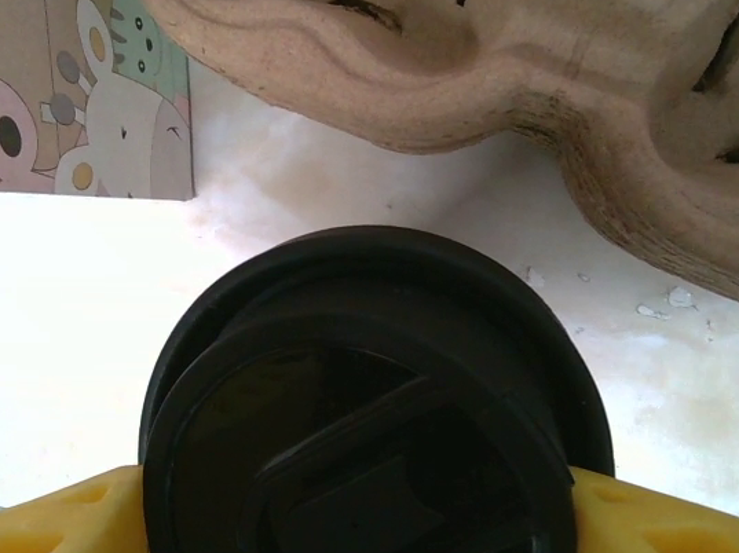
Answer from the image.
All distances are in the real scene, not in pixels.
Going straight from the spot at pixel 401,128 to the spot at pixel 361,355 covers 0.053 m.
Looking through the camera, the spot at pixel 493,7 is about 0.123 m away.
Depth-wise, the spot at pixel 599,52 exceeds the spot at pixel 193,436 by 0.025 m.
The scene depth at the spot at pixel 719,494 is 0.189 m.
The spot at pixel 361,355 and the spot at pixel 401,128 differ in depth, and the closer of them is the spot at pixel 361,355.
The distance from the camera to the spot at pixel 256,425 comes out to 0.083 m.
